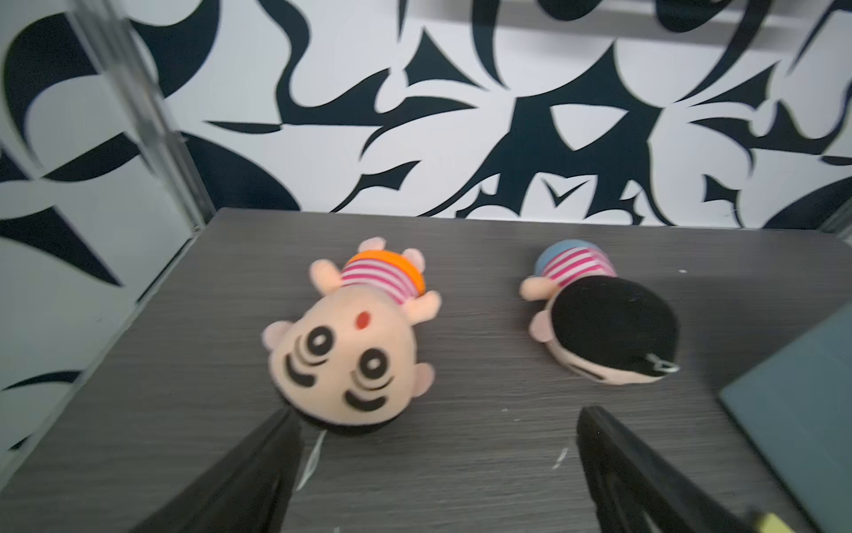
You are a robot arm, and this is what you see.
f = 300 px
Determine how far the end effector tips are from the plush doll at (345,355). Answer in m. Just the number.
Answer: 0.140
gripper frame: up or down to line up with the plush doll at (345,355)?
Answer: down
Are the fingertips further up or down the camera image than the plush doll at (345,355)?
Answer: down
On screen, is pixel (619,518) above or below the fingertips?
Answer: below
